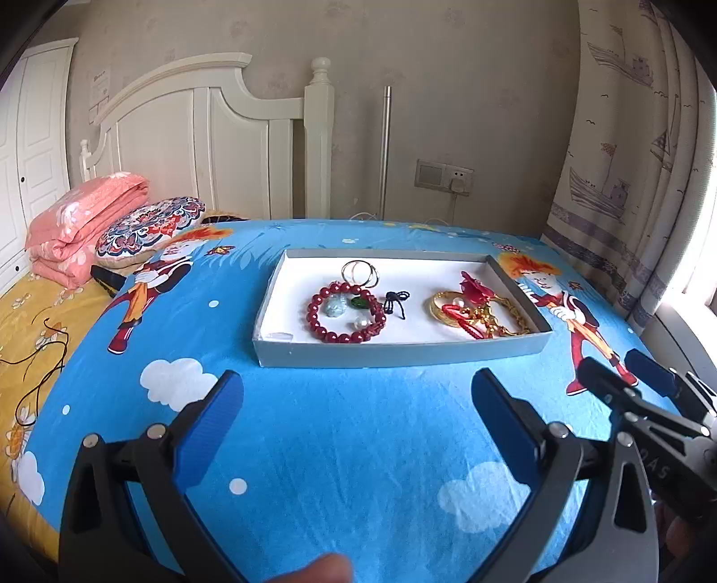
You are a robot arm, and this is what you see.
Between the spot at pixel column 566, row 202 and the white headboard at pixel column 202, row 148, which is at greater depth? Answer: the white headboard at pixel column 202, row 148
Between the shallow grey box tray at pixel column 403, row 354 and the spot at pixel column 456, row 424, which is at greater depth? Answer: the shallow grey box tray at pixel column 403, row 354
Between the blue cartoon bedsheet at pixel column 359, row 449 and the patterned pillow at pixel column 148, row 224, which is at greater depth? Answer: the patterned pillow
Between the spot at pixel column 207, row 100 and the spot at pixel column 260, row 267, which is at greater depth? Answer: the spot at pixel column 207, row 100
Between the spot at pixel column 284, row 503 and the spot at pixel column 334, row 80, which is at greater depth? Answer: the spot at pixel column 334, row 80
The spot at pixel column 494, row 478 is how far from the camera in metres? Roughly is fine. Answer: approximately 0.15 m
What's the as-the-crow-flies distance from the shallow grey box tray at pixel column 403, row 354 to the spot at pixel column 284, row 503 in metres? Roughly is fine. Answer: approximately 0.15 m
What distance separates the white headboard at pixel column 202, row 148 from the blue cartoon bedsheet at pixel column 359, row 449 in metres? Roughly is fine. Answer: approximately 1.05 m
